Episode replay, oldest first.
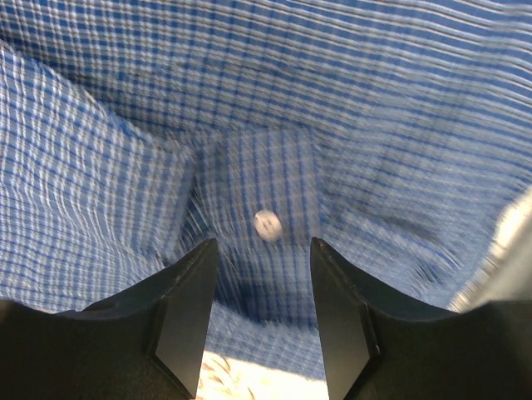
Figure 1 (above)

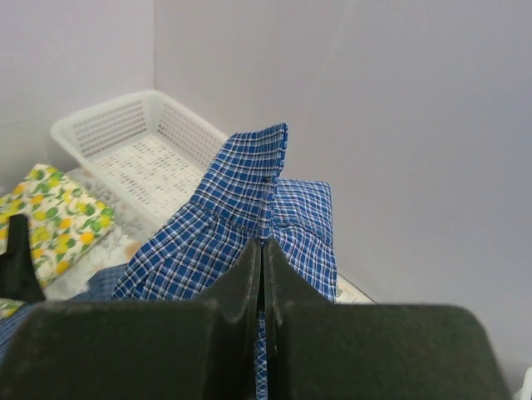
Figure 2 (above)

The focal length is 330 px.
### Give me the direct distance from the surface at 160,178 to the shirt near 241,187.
Going straight from the surface at 160,178 to the shirt near 241,187 covers 60.6 cm.

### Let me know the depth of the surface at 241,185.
The range from the camera to the surface at 241,185 is 16.4 cm.

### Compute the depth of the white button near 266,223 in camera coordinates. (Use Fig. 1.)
Looking through the camera, the white button near 266,223 is about 19.2 cm away.

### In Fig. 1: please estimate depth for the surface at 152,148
The depth of the surface at 152,148 is 17.0 cm.

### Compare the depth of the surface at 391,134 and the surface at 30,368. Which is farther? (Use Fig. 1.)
Of the surface at 391,134 and the surface at 30,368, the one sitting further away is the surface at 391,134.

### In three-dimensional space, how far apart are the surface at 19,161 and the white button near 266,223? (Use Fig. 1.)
The direct distance between the surface at 19,161 and the white button near 266,223 works out to 14.5 cm.

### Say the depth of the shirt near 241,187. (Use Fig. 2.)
The range from the camera to the shirt near 241,187 is 16.4 cm.

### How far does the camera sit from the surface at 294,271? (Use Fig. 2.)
The camera sees the surface at 294,271 at a depth of 10.1 cm.

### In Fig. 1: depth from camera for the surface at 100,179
The surface at 100,179 has a depth from the camera of 17.9 cm.

